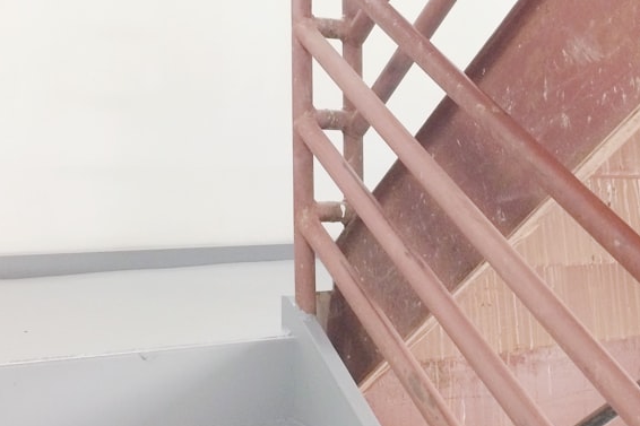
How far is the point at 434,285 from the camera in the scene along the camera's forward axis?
36.2 inches

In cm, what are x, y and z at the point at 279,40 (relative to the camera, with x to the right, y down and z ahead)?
(-13, -60, 242)

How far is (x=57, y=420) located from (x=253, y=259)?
4.27ft

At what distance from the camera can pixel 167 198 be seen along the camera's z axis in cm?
233

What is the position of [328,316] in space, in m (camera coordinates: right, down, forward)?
(0.02, 0.19, 1.30)

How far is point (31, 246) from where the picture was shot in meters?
2.22

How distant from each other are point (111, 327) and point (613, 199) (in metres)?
1.06

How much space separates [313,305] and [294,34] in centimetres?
51

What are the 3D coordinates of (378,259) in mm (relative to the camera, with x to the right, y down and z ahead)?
(104, 81, 1199)

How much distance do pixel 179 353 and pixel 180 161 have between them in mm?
1227

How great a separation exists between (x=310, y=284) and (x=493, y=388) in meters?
0.56

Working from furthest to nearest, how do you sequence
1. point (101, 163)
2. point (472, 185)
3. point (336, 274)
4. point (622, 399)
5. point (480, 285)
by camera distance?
point (101, 163) > point (480, 285) > point (336, 274) > point (472, 185) > point (622, 399)

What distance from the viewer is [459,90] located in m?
0.88

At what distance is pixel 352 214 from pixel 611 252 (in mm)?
645

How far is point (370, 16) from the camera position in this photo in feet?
3.48

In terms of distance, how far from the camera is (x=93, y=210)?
2.26 metres

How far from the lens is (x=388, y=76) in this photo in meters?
1.16

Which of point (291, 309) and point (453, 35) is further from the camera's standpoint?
point (453, 35)

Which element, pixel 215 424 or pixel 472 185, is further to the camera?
pixel 215 424

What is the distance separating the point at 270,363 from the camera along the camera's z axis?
126 centimetres

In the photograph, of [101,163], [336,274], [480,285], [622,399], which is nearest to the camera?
[622,399]

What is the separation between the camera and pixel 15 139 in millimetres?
2189
